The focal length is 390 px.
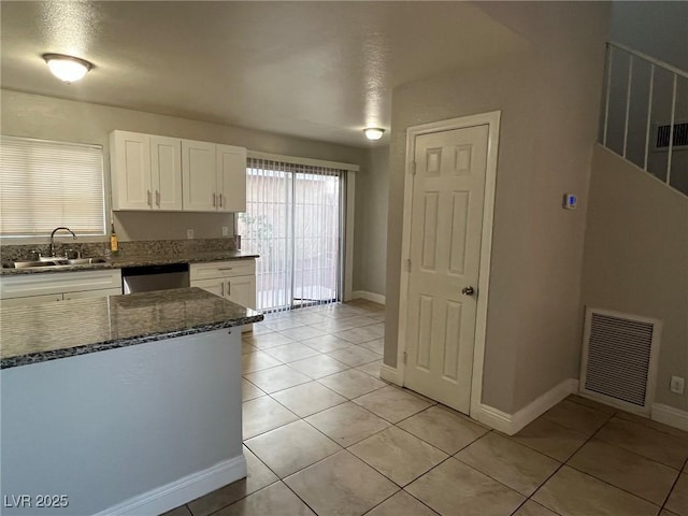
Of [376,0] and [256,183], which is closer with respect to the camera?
[376,0]

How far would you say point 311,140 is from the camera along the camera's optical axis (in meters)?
5.70

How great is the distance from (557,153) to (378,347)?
2559mm

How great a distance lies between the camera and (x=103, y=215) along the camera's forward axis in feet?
13.4

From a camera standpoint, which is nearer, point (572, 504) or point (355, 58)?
point (572, 504)

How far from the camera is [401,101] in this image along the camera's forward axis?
123 inches

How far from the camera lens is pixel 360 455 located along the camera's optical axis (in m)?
2.38

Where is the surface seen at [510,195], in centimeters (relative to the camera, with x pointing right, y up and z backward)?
(107, 40, -253)

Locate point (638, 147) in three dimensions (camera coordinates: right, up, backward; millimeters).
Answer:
(2966, 1112, -3979)

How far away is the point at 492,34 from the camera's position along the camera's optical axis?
7.06ft

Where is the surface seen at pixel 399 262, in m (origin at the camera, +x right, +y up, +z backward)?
(0.46, -0.04, -3.25)

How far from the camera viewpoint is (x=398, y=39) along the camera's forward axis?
2.24 metres

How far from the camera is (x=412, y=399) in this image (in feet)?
10.2

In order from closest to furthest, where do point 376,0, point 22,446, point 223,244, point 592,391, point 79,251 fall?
1. point 22,446
2. point 376,0
3. point 592,391
4. point 79,251
5. point 223,244

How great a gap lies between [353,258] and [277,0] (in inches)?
188

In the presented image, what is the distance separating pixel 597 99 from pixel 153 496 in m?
3.94

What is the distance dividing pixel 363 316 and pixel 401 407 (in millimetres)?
2585

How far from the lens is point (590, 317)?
3.20 metres

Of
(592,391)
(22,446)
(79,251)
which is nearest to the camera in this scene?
(22,446)

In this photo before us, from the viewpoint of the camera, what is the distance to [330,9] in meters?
1.94

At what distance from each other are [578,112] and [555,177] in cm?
60

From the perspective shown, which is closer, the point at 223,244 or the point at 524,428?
the point at 524,428

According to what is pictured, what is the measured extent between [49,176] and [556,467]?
476 centimetres
